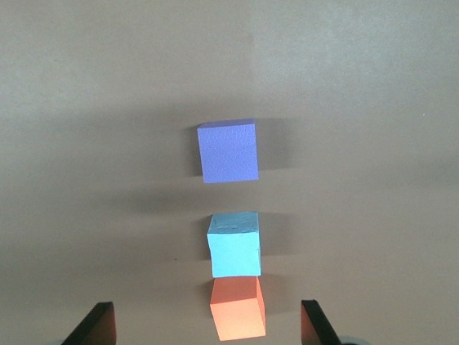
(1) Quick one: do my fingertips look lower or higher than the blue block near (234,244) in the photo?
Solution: Lower
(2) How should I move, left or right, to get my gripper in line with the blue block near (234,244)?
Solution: Right
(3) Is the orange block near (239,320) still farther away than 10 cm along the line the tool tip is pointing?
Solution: Yep
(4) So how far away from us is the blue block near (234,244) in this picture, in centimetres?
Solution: 37.1 cm
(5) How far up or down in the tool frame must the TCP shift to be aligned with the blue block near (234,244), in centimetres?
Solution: Down: 2.7 cm
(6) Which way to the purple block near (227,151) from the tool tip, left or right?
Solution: Right
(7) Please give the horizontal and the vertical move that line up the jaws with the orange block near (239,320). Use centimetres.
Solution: Right: 2.7 cm, then down: 13.3 cm
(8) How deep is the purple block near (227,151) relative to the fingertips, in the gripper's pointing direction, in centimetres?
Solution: 17.8 cm
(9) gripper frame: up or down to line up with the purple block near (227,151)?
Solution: Up
